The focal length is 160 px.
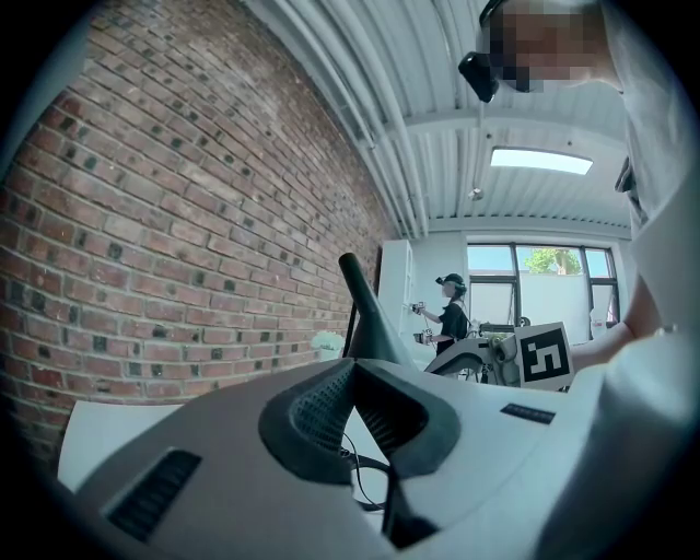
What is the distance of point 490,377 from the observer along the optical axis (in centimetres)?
15.9

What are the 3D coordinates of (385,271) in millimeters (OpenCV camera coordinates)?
(333, -60, 1609)

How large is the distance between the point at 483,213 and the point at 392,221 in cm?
163.5

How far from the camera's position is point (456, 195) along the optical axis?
202.7 cm

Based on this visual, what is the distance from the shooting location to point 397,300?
1.49m

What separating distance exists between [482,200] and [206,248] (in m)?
3.05

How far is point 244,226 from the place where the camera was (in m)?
0.52

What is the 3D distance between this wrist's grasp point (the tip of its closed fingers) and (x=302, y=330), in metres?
0.76

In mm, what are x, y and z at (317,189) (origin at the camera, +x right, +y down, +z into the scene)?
(-191, -497, 860)

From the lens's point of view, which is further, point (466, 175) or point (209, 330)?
point (466, 175)

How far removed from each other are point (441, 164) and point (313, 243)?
188.8cm

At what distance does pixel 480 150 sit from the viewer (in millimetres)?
1253

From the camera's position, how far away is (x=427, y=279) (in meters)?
2.53

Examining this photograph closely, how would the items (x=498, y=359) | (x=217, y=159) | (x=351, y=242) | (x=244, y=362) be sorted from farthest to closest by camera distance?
1. (x=351, y=242)
2. (x=244, y=362)
3. (x=217, y=159)
4. (x=498, y=359)

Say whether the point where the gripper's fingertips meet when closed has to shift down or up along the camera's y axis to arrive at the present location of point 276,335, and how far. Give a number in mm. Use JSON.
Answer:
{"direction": "down", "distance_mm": 194}

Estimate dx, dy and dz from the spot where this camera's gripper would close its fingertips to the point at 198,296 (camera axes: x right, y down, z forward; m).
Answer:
(-0.468, 0.004, 0.282)

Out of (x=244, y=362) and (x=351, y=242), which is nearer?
(x=244, y=362)

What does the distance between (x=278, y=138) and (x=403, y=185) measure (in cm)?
141.5

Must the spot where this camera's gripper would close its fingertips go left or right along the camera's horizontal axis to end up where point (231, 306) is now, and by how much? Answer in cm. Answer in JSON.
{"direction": "left", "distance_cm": 41.8}

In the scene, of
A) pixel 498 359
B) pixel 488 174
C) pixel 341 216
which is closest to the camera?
pixel 498 359

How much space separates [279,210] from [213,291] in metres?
0.42

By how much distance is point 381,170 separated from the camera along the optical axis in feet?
4.82

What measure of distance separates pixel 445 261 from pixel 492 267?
0.88 m

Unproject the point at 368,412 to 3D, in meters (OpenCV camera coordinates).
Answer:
(0.010, 0.084, 0.086)

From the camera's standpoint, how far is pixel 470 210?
2243mm

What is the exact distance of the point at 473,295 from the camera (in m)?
2.40

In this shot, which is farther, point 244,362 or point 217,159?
point 244,362
